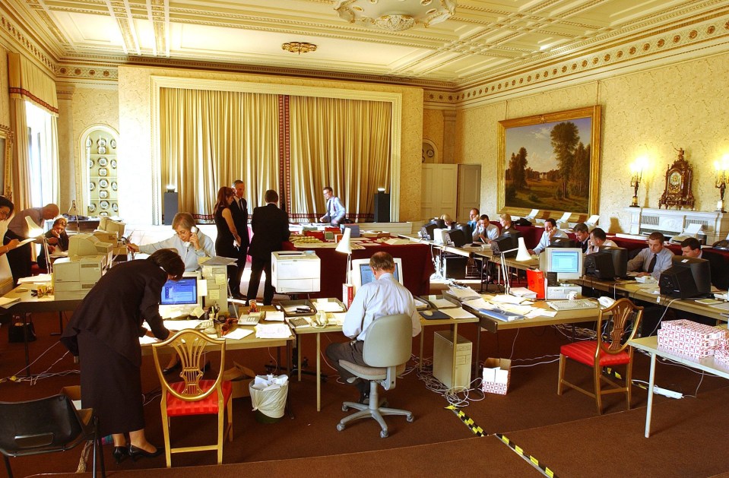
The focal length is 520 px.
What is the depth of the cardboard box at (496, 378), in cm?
476.6
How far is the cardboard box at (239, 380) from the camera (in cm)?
443.9
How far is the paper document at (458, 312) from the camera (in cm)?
485.2
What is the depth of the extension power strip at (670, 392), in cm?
481.6
